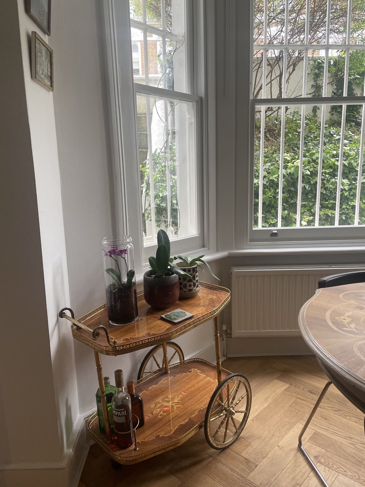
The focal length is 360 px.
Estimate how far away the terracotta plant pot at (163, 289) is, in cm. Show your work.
Edges: (151, 270), (151, 307)
Physical size ≈ 16.5 cm
Size in the image = 307 - 270 = 37 px
Distance = focal length × physical size / size in the image = 360 × 16.5 / 37 = 160.5 cm
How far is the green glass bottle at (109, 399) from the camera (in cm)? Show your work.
Edges: (106, 376), (103, 433)
Physical size ≈ 24.9 cm
Size in the image = √((106 - 103)² + (433 - 376)²) = 57 px
Distance = focal length × physical size / size in the image = 360 × 24.9 / 57 = 157.3 cm
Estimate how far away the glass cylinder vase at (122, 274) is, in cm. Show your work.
Edges: (116, 236), (124, 325)
Physical size ≈ 37.4 cm
Size in the image = √((124 - 116)² + (325 - 236)²) = 89 px
Distance = focal length × physical size / size in the image = 360 × 37.4 / 89 = 151.3 cm
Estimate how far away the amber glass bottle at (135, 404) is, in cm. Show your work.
Edges: (132, 381), (140, 427)
Physical size ≈ 20.9 cm
Size in the image = √((140 - 132)² + (427 - 381)²) = 47 px
Distance = focal length × physical size / size in the image = 360 × 20.9 / 47 = 160.1 cm
